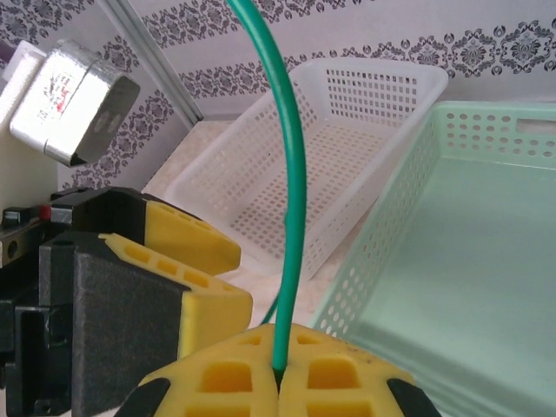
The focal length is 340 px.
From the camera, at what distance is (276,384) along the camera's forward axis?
0.063m

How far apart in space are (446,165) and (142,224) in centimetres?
40.5

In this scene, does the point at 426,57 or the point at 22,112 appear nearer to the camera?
the point at 22,112

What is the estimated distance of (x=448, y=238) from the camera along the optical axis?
0.390 meters

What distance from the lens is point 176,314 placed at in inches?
4.41

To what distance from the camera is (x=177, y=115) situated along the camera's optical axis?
33.71 inches

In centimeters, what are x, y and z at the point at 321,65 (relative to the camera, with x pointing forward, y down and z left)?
(55.9, -24.1, -7.0)

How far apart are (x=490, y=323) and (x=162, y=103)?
782 mm

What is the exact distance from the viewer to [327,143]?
0.576 m

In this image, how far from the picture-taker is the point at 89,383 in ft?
0.364

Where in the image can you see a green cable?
(290, 173)

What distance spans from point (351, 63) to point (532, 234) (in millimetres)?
335

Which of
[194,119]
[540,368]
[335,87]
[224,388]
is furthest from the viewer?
[194,119]

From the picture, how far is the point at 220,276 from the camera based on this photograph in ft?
1.619

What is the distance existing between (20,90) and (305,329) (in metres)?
0.131

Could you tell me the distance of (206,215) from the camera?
0.524 meters

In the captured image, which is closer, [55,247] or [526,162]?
[55,247]

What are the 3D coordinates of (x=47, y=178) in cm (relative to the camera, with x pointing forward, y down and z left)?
(15.2, -1.5, 10.3)
